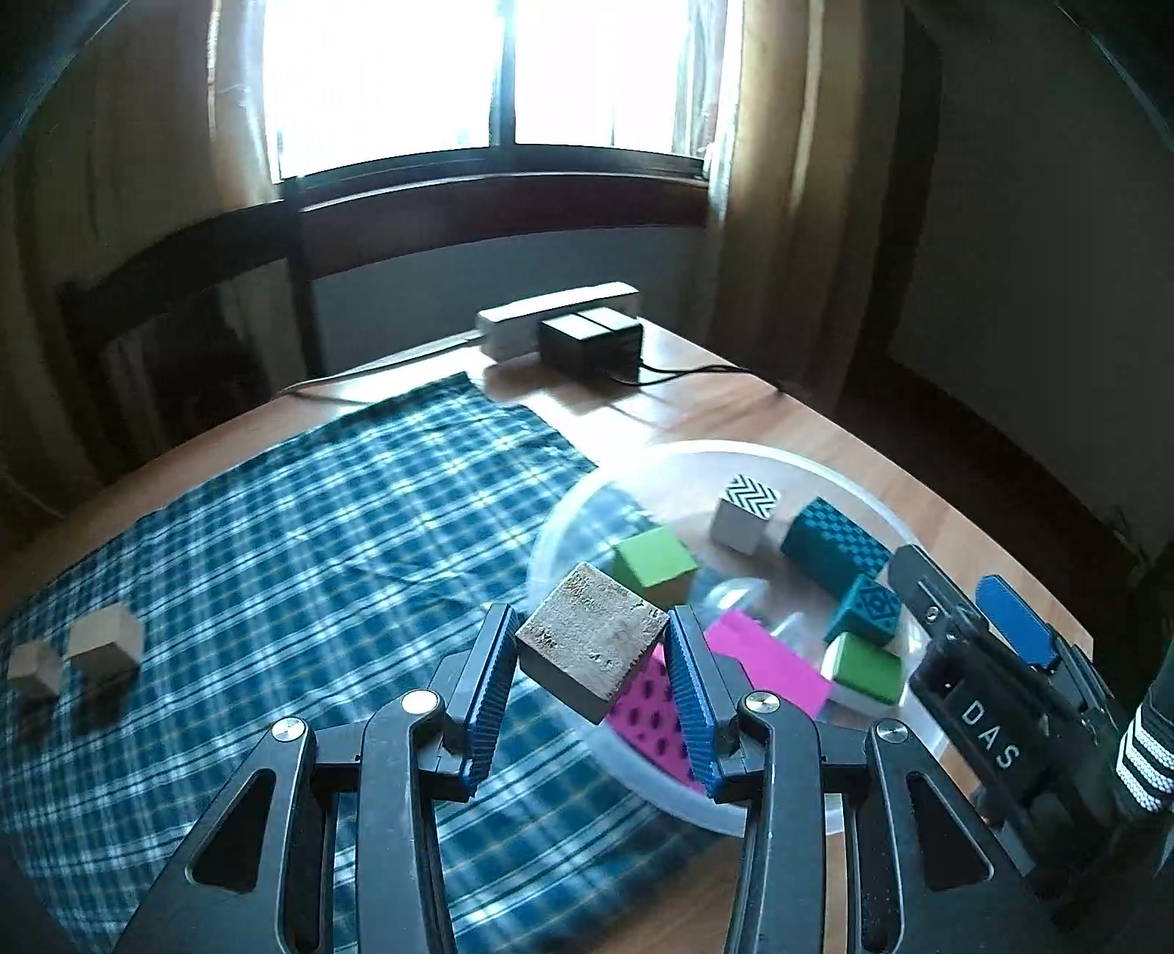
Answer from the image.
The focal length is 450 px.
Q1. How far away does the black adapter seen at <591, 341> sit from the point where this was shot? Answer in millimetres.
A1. 371 mm.

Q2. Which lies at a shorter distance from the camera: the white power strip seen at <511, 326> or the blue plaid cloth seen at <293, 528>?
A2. The blue plaid cloth.

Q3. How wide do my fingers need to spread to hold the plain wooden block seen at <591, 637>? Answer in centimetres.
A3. 3 cm.

